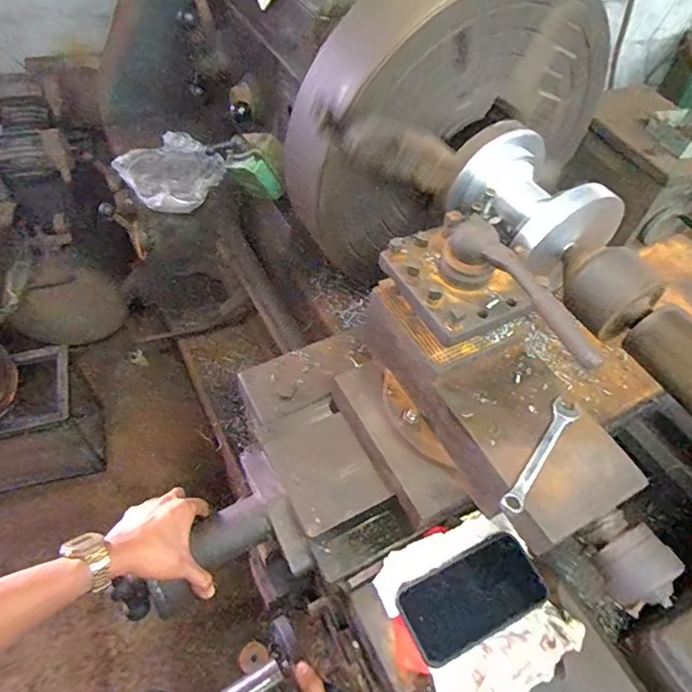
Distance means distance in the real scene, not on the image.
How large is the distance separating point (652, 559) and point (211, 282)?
1.024 metres

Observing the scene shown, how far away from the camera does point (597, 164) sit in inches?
70.64

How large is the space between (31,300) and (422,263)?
3.648ft

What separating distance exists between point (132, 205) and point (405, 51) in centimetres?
81.0

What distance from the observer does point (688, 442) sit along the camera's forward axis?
2.589ft

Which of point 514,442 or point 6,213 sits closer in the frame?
point 514,442

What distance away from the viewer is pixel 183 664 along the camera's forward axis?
4.236 feet

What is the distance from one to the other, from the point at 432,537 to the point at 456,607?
0.076 meters

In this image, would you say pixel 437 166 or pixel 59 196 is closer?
pixel 437 166

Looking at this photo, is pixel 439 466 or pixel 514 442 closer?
pixel 514 442

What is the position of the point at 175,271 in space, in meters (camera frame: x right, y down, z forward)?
(-0.401, -0.175, 1.242)

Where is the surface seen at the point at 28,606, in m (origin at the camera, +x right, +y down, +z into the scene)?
(-0.258, 0.211, 0.437)

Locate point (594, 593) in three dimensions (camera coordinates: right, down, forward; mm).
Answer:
(316, 315, 710)

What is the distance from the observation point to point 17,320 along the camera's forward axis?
1.288 meters

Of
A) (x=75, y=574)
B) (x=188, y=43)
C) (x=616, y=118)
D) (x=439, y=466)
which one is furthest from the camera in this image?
(x=616, y=118)

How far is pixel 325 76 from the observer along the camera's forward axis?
2.099ft

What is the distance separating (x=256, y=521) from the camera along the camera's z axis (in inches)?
25.12

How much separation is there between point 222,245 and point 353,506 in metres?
0.771

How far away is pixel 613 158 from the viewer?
178.5 centimetres

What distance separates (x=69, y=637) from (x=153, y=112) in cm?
122.0

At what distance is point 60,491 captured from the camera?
1500 millimetres

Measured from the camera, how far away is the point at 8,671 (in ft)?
4.032

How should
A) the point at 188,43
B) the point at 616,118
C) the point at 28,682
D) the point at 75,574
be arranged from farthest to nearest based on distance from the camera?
the point at 616,118 → the point at 28,682 → the point at 188,43 → the point at 75,574
